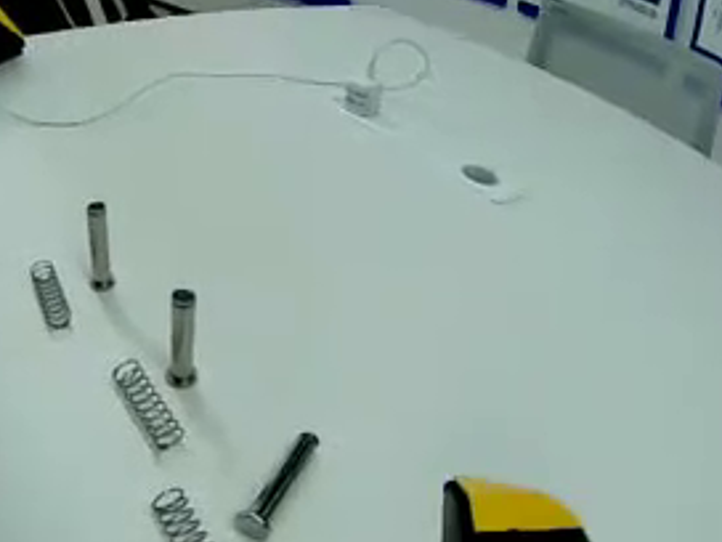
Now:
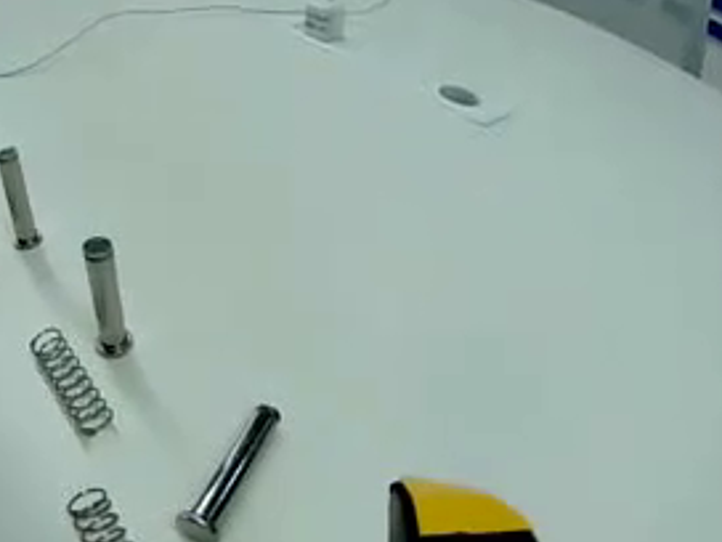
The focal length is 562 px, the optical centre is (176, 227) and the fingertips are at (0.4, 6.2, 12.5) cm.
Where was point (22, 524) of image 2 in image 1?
[100, 518]
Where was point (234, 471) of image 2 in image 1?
[280, 485]
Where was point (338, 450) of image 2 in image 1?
[371, 472]
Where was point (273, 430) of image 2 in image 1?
[313, 453]
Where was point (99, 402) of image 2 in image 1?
[172, 423]
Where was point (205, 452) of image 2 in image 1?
[258, 467]
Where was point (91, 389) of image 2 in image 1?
[165, 412]
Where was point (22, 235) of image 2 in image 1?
[98, 277]
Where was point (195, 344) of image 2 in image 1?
[250, 380]
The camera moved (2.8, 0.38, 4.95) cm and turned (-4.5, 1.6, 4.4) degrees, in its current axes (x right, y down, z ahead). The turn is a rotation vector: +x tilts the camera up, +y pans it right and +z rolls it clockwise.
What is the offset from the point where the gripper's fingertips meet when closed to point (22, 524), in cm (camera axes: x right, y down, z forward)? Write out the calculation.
In image 1: (100, 518)
Lens distortion: too large to triangulate
Depth: about 17.7 cm
Right of the camera: about -5.6 cm
Down from the camera: about 10.7 cm
From the fingertips = (right, down, depth) - fingertips = (-5.6, 10.7, 17.7) - (0.4, 6.2, 12.5) = (-6.0, 4.5, 5.2) cm
Would the fingertips close on that exact spot? no
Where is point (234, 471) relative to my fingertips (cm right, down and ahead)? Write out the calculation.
In image 1: (280, 485)
Lens distortion: too large to triangulate
Depth: about 18.7 cm
Right of the camera: about 2.1 cm
Down from the camera: about 8.7 cm
From the fingertips = (right, down, depth) - fingertips = (2.1, 8.7, 18.7) - (0.4, 6.2, 12.5) = (1.7, 2.5, 6.2) cm
Would the fingertips close on that exact spot? no
